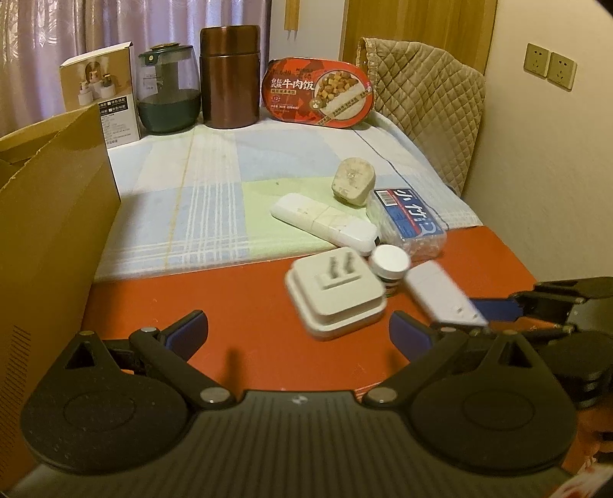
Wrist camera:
| the red tabletop at (238,299) distance from viewpoint | 216 millimeters. |
| the point at (342,193) distance from viewpoint | 307 millimeters. |
| the point at (135,128) distance from viewpoint | 417 millimeters. |
| the point at (233,169) distance from viewpoint | 362 millimeters. |
| the point at (314,63) distance from viewpoint | 448 millimeters. |
| the point at (150,223) distance from viewpoint | 273 millimeters. |
| the red tabletop at (238,299) to the point at (395,257) straight line | 127 millimeters. |
